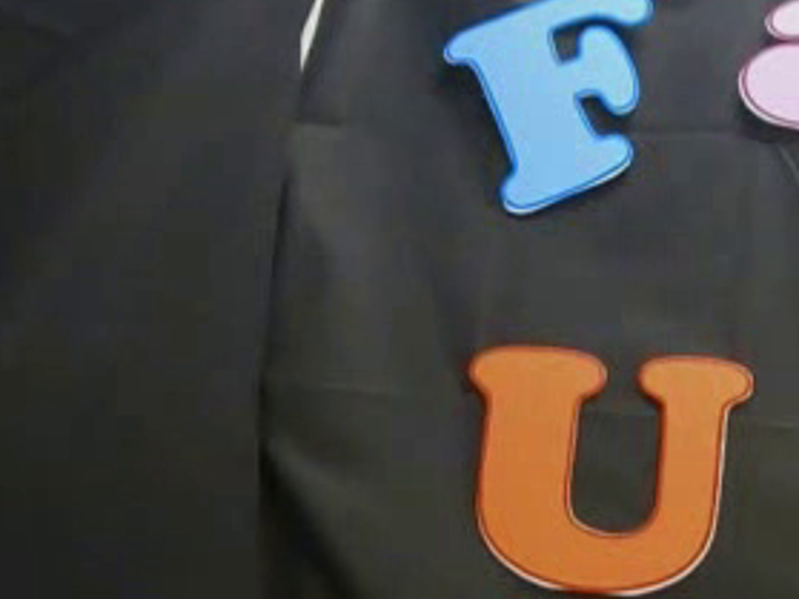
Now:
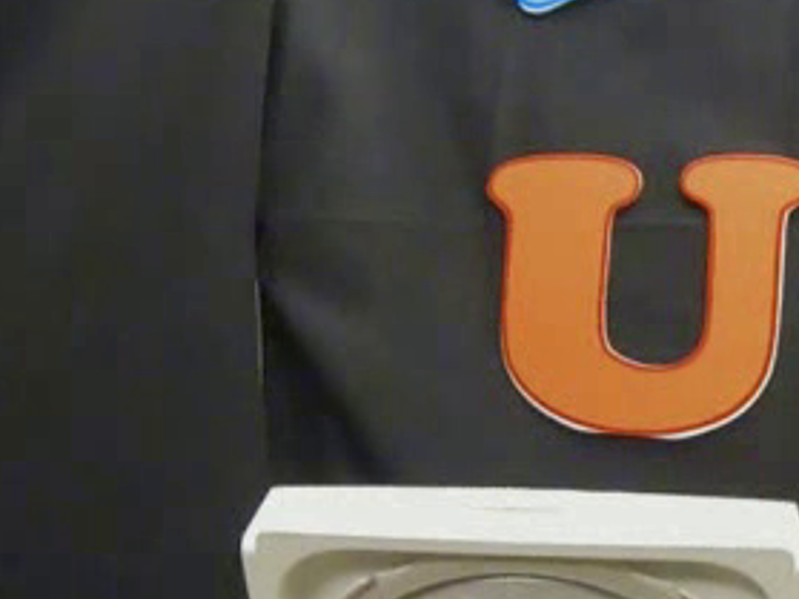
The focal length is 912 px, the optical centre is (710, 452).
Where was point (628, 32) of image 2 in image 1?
[597, 238]
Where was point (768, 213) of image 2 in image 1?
[712, 408]
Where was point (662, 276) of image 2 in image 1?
[620, 458]
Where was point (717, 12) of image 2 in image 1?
[675, 226]
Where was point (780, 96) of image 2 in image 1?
[724, 305]
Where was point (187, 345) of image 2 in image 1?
[193, 489]
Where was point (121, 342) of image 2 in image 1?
[138, 482]
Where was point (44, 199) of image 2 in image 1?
[79, 342]
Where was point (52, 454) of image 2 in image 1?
[74, 581]
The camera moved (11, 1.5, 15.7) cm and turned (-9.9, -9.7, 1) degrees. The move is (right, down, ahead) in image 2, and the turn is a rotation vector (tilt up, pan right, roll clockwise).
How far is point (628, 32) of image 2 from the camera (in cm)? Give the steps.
Match in image 1: (597, 238)
Lens distortion: too large to triangulate
Depth by eye ≈ 78.7 cm
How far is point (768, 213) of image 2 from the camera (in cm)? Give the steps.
Match in image 1: (712, 408)
Lens distortion: too large to triangulate
Depth by eye ≈ 78.2 cm
